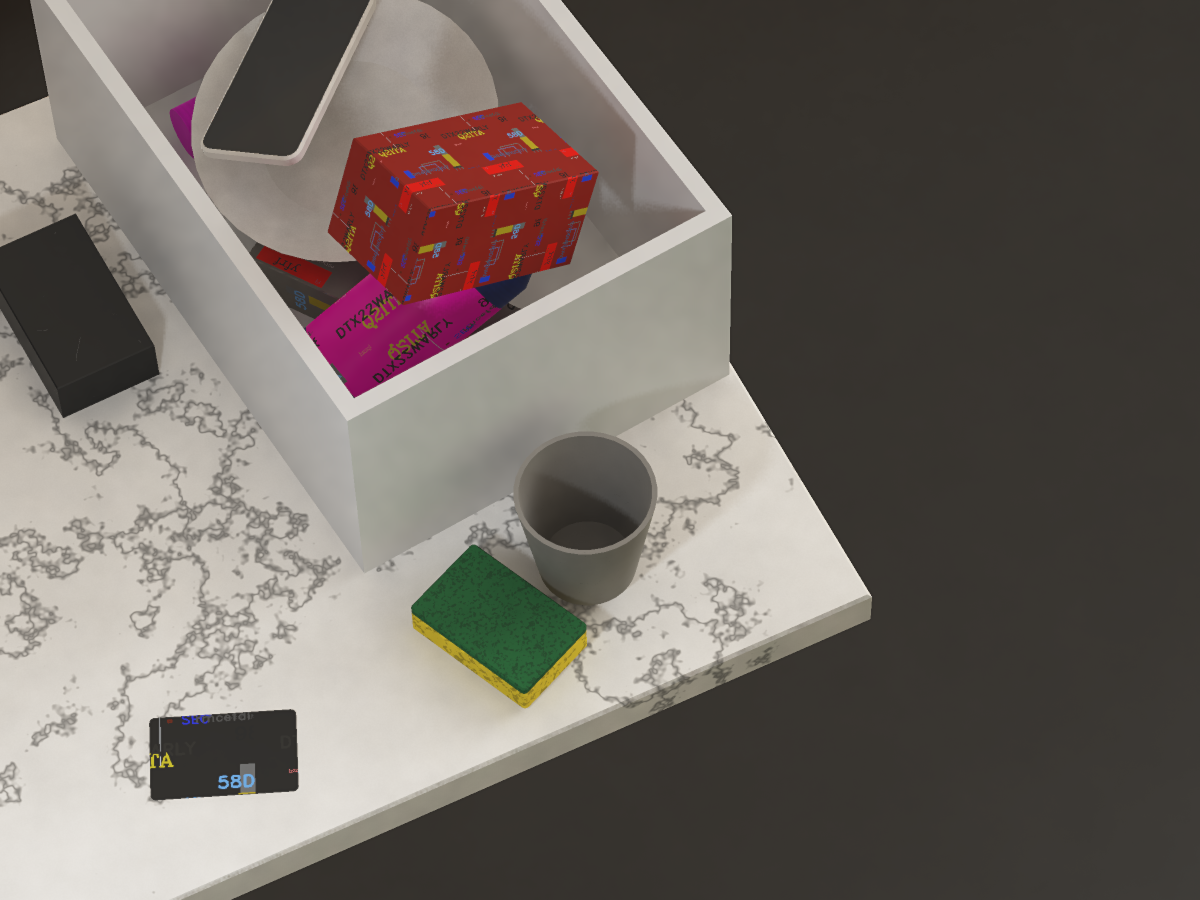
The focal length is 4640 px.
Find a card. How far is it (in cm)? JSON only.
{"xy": [223, 754], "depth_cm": 270.1}
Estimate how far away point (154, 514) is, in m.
2.789
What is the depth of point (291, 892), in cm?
363.0
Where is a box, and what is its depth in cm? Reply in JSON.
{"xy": [72, 317], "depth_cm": 282.5}
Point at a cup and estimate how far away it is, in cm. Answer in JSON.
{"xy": [586, 513], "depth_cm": 277.2}
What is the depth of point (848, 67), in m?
4.047
